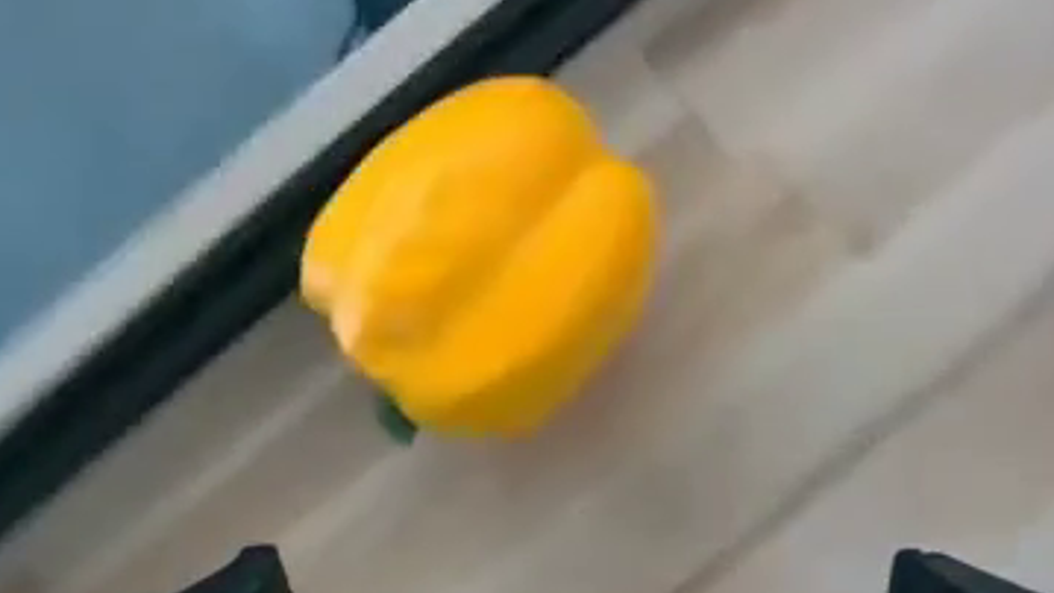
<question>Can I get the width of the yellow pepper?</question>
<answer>roughly 7.9 centimeters</answer>
